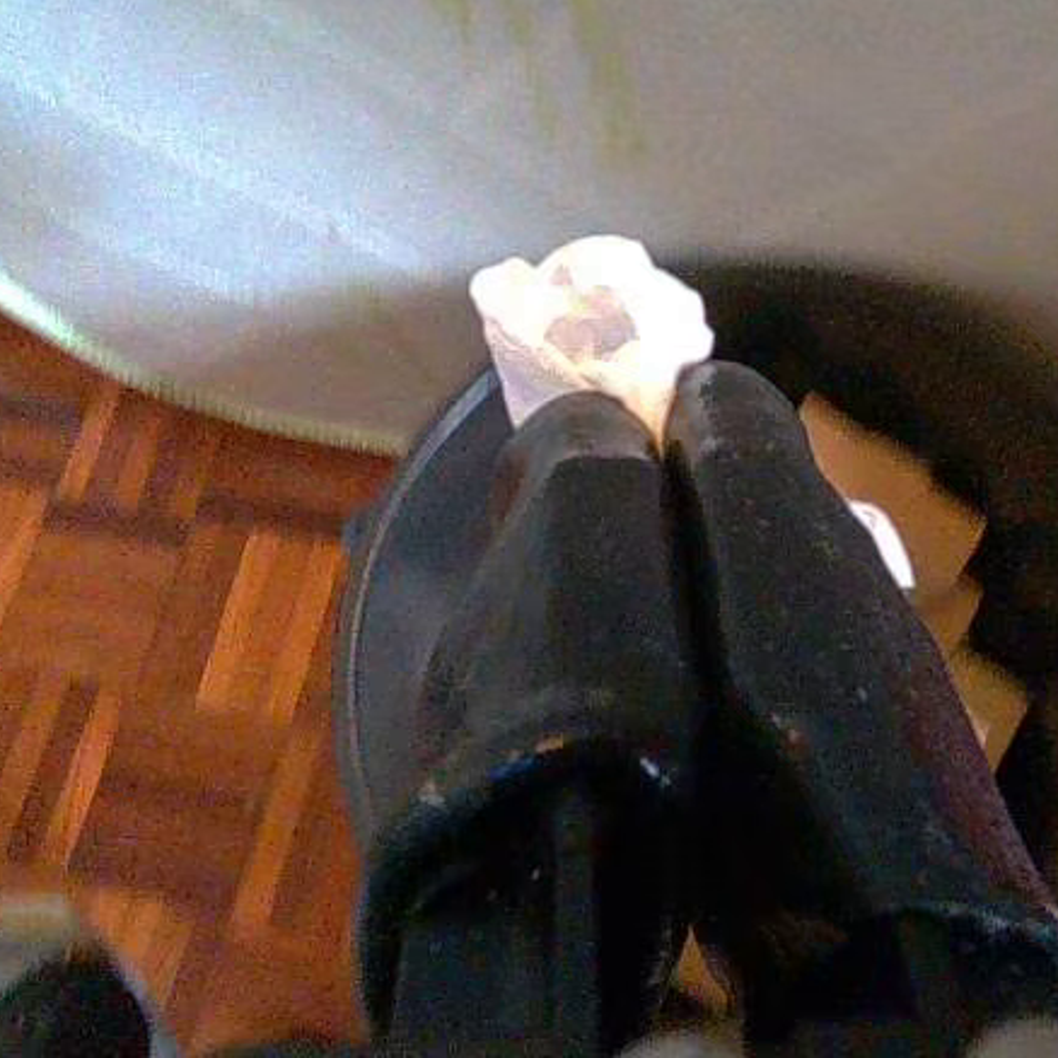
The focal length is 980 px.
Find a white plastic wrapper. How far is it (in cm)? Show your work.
Location: (588, 320)
Endpoints: (501, 376), (704, 312)
Span in pixels = sqrt((704 - 501)^2 + (376 - 312)^2) = 213 px
Physical span: about 2.4 cm
Depth = focal length * physical span / span in pixels = 980 * 2.4 / 213 = 11.0 cm
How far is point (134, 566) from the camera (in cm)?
73.3
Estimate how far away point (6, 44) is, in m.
0.320
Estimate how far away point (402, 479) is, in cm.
37.3
